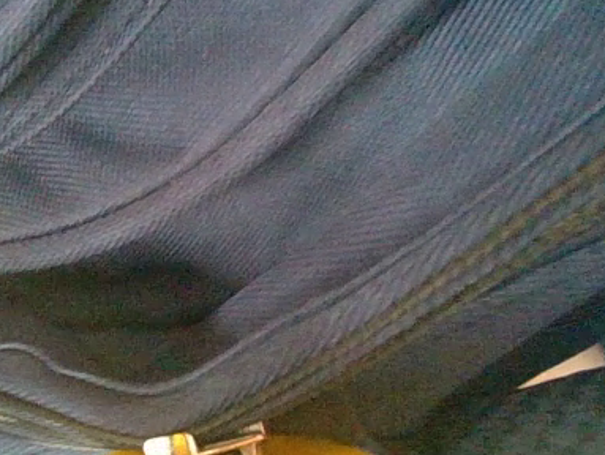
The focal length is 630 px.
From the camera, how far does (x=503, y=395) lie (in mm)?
113

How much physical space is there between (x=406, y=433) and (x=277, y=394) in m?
0.036

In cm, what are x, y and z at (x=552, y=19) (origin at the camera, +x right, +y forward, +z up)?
(3.3, 8.9, 2.8)

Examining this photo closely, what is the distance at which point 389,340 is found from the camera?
8.7 cm

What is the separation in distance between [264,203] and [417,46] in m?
0.032

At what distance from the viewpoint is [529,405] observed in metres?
0.110

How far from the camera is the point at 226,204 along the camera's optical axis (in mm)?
99

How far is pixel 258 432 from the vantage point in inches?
3.25

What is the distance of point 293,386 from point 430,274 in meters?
0.024

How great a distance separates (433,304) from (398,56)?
36mm

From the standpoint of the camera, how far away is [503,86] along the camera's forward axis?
0.090m

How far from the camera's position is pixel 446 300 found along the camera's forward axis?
8.8 centimetres

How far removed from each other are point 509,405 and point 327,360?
0.141 feet

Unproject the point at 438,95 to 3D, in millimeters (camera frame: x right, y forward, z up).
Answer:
(19, 92, 19)

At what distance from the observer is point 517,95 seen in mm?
89

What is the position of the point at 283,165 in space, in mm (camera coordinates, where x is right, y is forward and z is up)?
(-3, 98, 10)

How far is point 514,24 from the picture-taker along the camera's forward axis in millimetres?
89

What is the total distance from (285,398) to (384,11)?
0.056m
